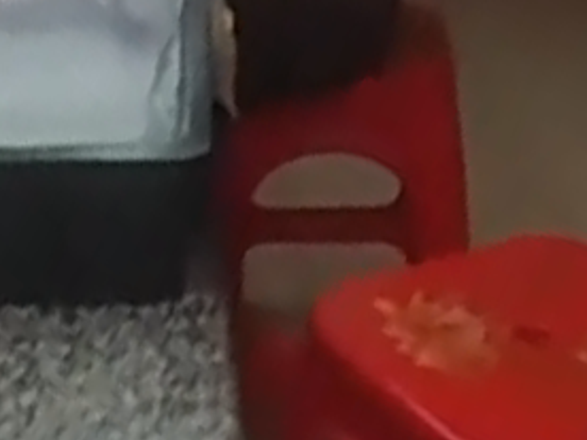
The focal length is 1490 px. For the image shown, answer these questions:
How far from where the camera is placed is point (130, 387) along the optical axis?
0.681 meters

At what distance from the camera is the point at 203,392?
674 millimetres

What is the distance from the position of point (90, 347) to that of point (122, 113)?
29.6 cm

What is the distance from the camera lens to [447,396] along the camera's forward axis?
119.3cm

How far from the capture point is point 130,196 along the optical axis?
0.719 m

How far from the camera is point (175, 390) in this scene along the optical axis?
678 mm

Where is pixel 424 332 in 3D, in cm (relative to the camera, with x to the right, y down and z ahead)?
(10.4, 9.0, 120.3)

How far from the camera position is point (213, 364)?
696 mm

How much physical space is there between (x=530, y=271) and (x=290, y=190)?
805 mm

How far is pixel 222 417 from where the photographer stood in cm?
65.2

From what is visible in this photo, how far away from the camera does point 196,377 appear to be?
68.6cm

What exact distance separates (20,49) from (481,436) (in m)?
0.492

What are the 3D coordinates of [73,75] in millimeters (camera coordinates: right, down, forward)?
(-152, -100, 1024)

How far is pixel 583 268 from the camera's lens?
135.4cm

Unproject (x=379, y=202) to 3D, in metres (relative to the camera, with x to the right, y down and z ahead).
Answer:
(0.120, -0.024, 2.106)
